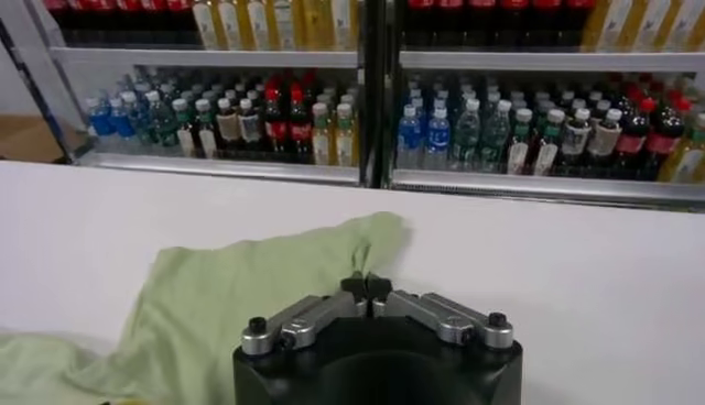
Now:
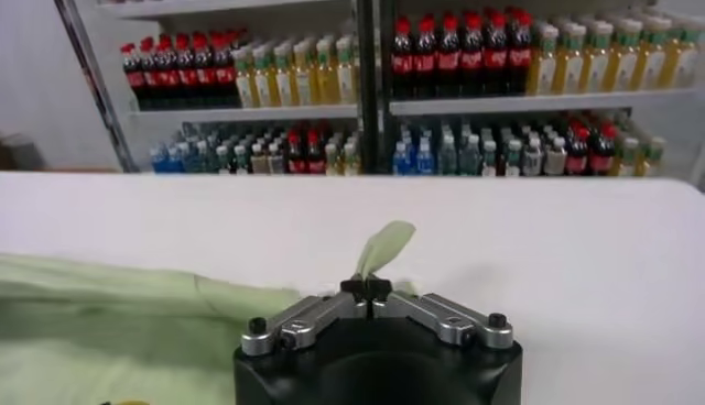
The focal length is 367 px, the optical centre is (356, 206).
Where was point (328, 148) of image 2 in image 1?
[317, 107]
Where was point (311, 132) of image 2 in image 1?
[295, 86]
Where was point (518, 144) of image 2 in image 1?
[560, 115]
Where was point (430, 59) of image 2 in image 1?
out of view
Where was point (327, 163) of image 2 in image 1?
[315, 128]
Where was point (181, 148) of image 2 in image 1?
[125, 99]
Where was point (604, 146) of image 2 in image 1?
[670, 124]
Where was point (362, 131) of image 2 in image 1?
[363, 87]
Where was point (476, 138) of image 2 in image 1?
[507, 104]
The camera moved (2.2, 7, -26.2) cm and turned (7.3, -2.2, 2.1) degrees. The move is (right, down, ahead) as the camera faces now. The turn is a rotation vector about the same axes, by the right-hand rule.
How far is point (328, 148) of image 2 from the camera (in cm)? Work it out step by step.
Match in image 1: (317, 107)
Lens distortion: small
With the camera's turn undone = (317, 107) rotated by (-7.3, 2.2, -2.1) degrees = (329, 157)
Shift in y = 157 - 148 = 9 px, too small to triangulate
Depth by eye: about 131.1 cm
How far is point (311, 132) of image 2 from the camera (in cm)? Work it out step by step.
Match in image 1: (295, 86)
Lens distortion: small
With the camera's turn undone = (295, 86) rotated by (-7.3, 2.2, -2.1) degrees = (308, 138)
Shift in y = 138 - 132 = 6 px, too small to triangulate
Depth by eye: about 135.9 cm
